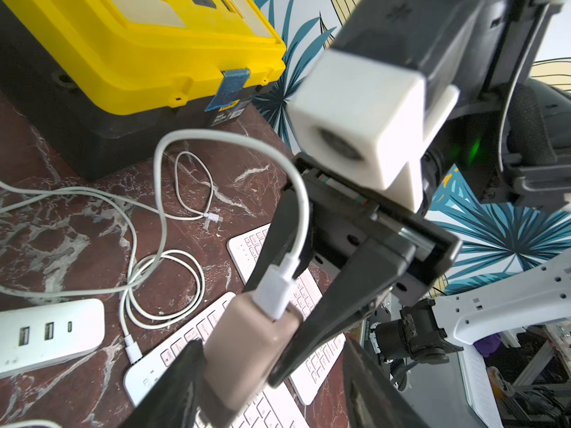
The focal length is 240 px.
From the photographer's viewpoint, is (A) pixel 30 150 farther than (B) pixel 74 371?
Yes

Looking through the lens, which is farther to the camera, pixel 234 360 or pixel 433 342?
pixel 433 342

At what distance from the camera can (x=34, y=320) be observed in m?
0.178

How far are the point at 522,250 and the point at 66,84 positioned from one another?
2.980ft

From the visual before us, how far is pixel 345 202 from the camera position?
0.133m

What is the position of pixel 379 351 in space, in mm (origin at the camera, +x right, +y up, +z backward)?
(183, -253, -485)

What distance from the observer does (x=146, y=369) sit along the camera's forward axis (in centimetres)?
23.0

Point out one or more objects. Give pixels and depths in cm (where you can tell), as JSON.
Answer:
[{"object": "green lamp", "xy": [473, 150], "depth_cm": 17.8}, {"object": "cables", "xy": [41, 192]}]

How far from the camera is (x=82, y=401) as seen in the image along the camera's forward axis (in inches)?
7.65

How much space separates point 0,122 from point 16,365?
0.773 feet

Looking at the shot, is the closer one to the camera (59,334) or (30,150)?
(59,334)

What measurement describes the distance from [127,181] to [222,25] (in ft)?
0.724

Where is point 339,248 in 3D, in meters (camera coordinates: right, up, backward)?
(0.033, -0.020, -0.153)

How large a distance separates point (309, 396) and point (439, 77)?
1.299 feet

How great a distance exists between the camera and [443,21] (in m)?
0.060

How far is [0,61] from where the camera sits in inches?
8.52

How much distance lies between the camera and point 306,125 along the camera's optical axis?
0.075 meters

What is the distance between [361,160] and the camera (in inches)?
2.86
